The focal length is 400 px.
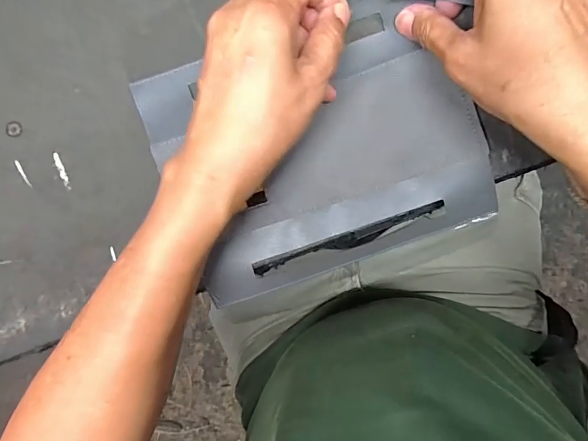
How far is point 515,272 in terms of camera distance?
426 mm

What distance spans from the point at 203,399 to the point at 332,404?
44.36 inches

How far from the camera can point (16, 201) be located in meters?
0.314

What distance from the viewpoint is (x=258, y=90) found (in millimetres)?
202

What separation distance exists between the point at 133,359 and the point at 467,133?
249 millimetres

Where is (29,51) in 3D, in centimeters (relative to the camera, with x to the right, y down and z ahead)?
(-19.8, -12.8, 30.4)

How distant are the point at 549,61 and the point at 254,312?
420 millimetres

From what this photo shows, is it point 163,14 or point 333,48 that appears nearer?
point 333,48

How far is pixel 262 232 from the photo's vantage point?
28.5cm

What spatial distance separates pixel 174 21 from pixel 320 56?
128mm

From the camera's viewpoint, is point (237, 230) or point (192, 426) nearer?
point (237, 230)

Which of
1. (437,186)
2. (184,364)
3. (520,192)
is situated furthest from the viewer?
(184,364)

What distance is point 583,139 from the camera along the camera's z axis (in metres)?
0.180

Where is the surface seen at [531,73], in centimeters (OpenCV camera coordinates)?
(11.7, -7.2, 18.3)

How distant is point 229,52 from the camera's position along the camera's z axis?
0.671 feet

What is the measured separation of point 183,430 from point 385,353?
4.034 feet

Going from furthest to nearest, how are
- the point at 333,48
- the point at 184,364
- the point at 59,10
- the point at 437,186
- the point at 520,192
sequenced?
the point at 184,364, the point at 520,192, the point at 59,10, the point at 437,186, the point at 333,48

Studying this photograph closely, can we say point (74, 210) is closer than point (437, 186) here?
No

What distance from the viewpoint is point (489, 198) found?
0.268m

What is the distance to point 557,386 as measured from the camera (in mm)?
361

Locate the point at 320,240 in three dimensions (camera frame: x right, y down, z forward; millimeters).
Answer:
(19, 14, 282)

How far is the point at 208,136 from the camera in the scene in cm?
20.7

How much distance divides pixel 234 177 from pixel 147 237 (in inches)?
2.38
